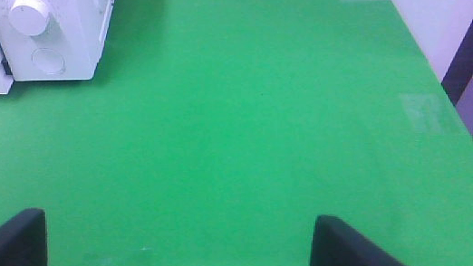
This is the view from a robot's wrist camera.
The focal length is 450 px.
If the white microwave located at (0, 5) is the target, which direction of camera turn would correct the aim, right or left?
Left

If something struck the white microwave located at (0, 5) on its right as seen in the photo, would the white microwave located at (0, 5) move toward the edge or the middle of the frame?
The edge

